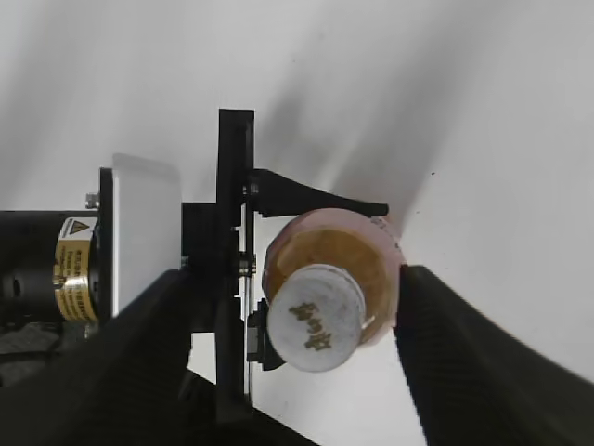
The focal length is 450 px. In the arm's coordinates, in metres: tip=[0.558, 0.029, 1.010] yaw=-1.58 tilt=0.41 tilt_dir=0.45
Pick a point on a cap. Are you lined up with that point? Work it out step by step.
Cap: pixel (316, 319)
Spot straight below the gripper: (294, 301)
Gap right in the picture ≈ 0.007 m
Gap up in the picture ≈ -0.002 m
Picture right, in the arm's axes = (cos(yaw), sin(yaw)) = (cos(-1.58), sin(-1.58)) = (-0.009, -1.000)
Picture up, in the arm's axes = (-sin(yaw), cos(yaw)) = (1.000, -0.009)
Move = gap right * picture right + gap up * picture up = 0.007 * (-0.009, -1.000) + (-0.002) * (1.000, -0.009) = (-0.002, -0.007) m
Goal = tip + move = (0.558, 0.029) + (-0.002, -0.007) = (0.556, 0.022) m
Length of the move = sqrt((-0.002)^2 + (-0.007)^2) = 0.007 m
Lined up (within 0.02 m)? 0.007 < 0.02, so yes
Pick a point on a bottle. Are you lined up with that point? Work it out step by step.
Bottle: pixel (333, 252)
Spot straight below the gripper: (294, 301)
Gap right in the picture ≈ 0.008 m
Gap up in the picture ≈ 0.009 m
Picture right, in the arm's axes = (cos(yaw), sin(yaw)) = (cos(-1.58), sin(-1.58)) = (-0.009, -1.000)
Picture up, in the arm's axes = (-sin(yaw), cos(yaw)) = (1.000, -0.009)
Move = gap right * picture right + gap up * picture up = 0.008 * (-0.009, -1.000) + 0.009 * (1.000, -0.009) = (0.009, -0.008) m
Goal = tip + move = (0.558, 0.029) + (0.009, -0.008) = (0.567, 0.021) m
Length of the move = sqrt(0.009^2 + (-0.008)^2) = 0.012 m
Lined up (within 0.02 m)? 0.012 < 0.02, so yes
